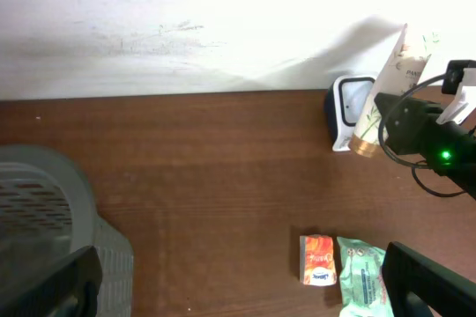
- To get the tool pointing straight at the packet at <318, 276>, which way do I go and by how much? Tell me briefly.
- Translate 4.7 inches to the right and 11.7 inches down.
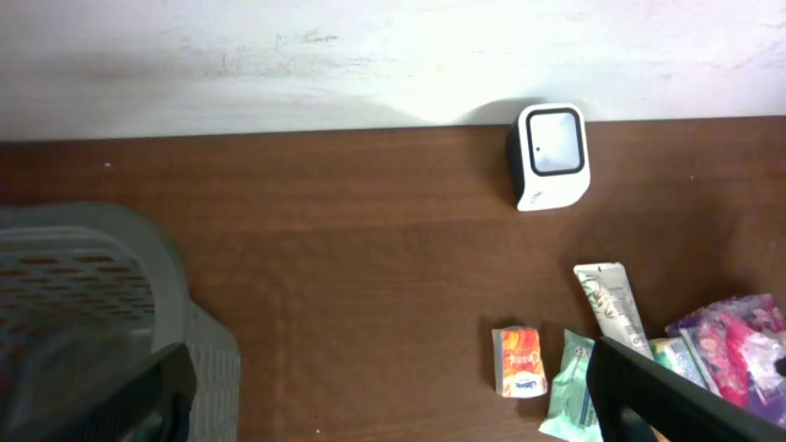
- To get the tool pointing straight at the packet at <520, 373>, which way do I go and by how much? Tell me briefly.
- Translate 5.8 inches to the right and 11.4 inches down.
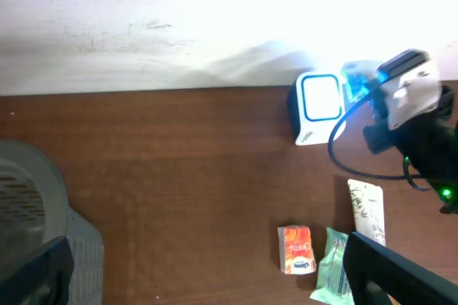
- To get the tool pointing straight at the packet at <297, 257>, which way do I go and by how much? Tell me briefly.
- Translate 5.7 inches to the right and 11.3 inches down.
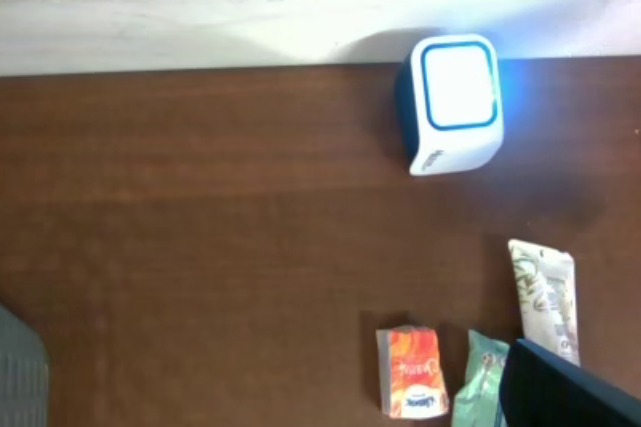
- To get the tool pointing straight at the packet at <413, 389>, which way do I go and by how much? Tell me briefly.
- Translate 5.7 inches to the right and 11.4 inches down.
